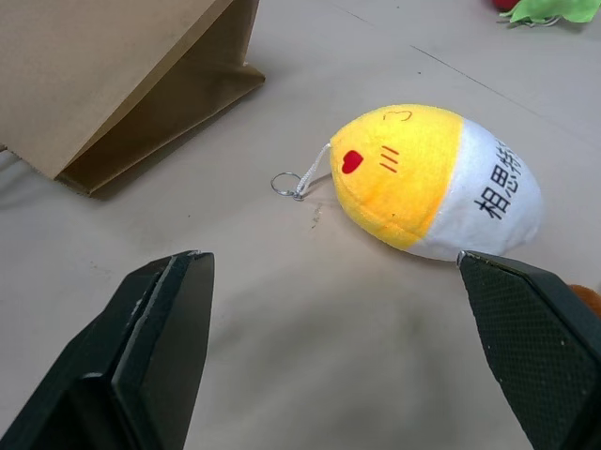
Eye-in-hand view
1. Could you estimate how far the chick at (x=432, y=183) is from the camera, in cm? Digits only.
14.6
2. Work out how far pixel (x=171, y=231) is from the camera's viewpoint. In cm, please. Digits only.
17.7
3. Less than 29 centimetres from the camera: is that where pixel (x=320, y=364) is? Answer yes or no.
yes
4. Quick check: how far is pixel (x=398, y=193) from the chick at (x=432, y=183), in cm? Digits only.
1.4
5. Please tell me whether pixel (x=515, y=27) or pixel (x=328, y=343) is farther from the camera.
pixel (x=515, y=27)
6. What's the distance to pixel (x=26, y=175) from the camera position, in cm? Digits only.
18.9
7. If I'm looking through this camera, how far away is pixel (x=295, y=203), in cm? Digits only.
19.3
